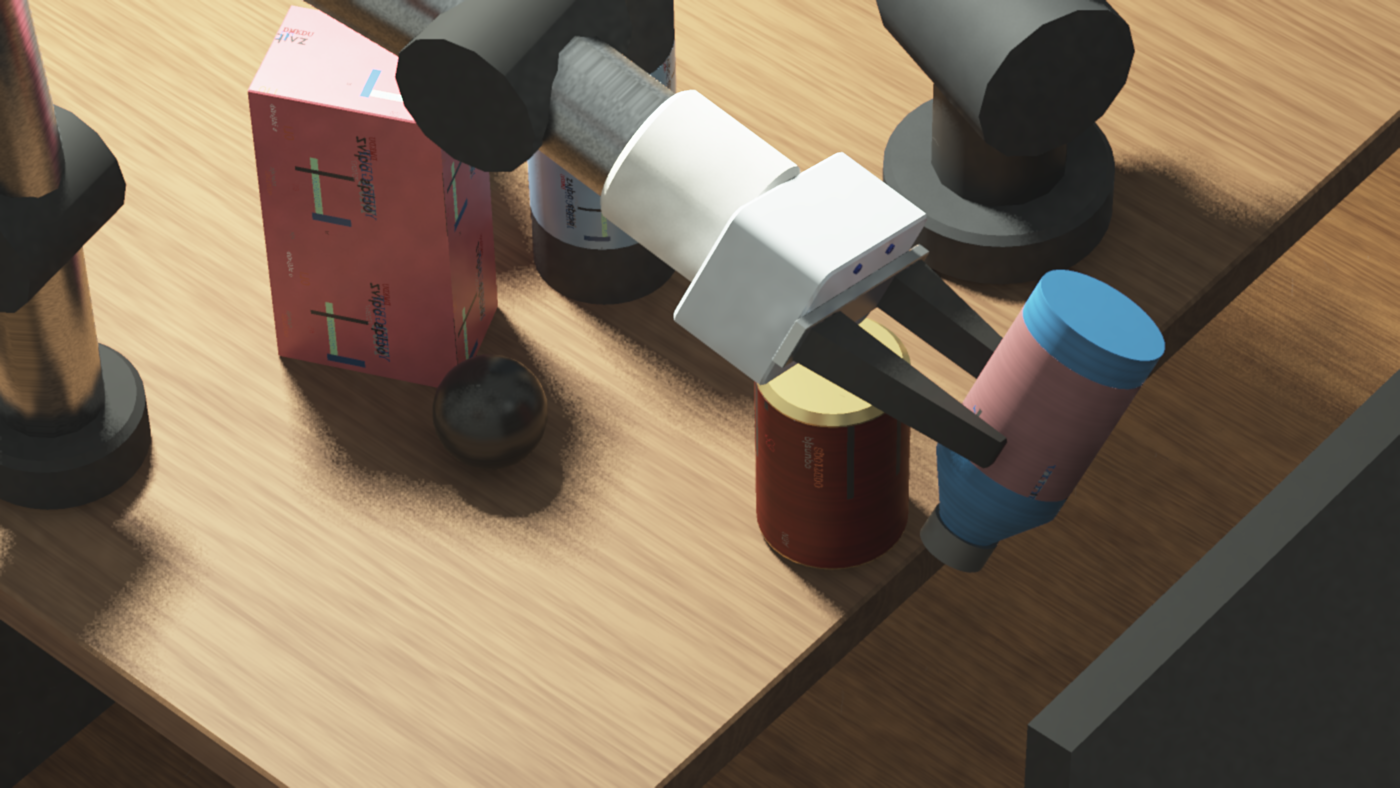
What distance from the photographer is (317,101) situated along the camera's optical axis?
2.27 m

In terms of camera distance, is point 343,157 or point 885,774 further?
point 885,774

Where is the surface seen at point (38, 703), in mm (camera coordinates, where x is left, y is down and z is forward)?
(435, 203, 3147)

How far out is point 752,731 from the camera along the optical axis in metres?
2.27

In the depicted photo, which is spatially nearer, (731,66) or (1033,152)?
(1033,152)

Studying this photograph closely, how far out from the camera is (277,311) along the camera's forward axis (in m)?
2.39

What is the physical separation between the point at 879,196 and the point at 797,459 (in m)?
0.29

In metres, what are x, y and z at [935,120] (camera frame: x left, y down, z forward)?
(-0.119, -0.138, 2.423)

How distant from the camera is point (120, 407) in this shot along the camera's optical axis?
2344mm

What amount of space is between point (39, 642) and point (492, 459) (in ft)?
0.78

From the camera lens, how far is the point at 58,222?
87.61 inches

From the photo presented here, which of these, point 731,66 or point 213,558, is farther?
point 731,66

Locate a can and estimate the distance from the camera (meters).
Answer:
[829, 468], 2.252 meters

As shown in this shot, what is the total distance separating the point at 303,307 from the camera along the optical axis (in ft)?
7.81

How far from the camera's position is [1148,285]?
2.44 meters

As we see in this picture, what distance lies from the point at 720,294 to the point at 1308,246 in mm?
1627

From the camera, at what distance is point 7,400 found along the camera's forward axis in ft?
7.61

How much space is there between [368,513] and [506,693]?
0.14m
